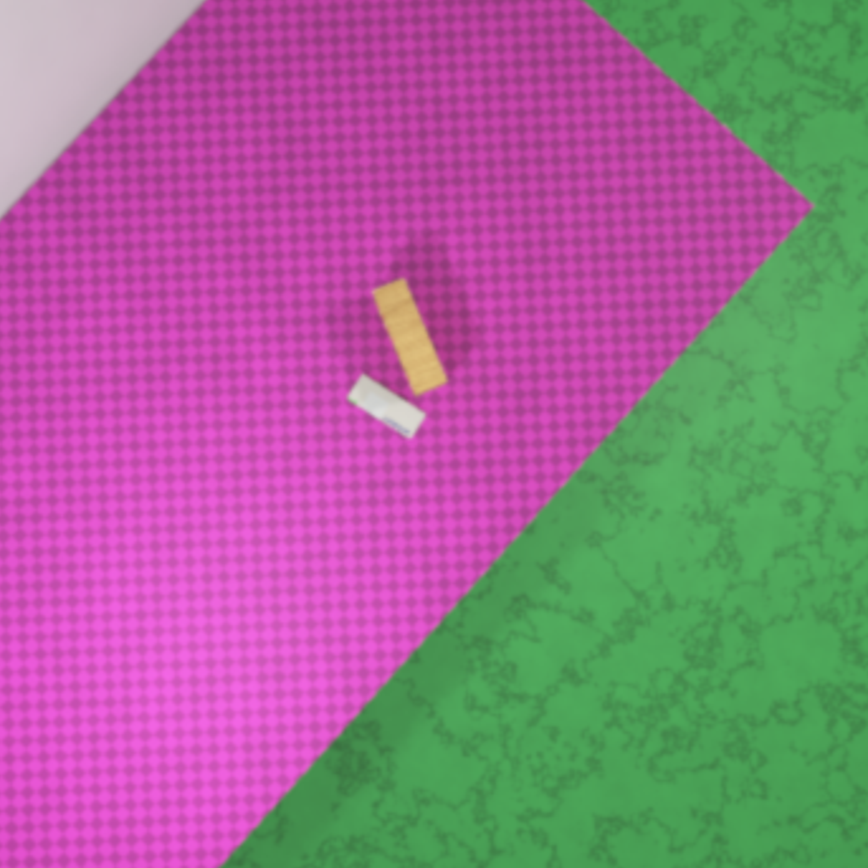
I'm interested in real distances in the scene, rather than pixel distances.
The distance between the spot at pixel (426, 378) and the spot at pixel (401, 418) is 77 mm.
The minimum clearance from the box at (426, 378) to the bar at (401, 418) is 12 mm.
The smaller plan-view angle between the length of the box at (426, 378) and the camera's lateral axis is 67 degrees.
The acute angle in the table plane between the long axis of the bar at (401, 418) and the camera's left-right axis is 33 degrees.
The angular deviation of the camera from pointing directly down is 3 degrees.
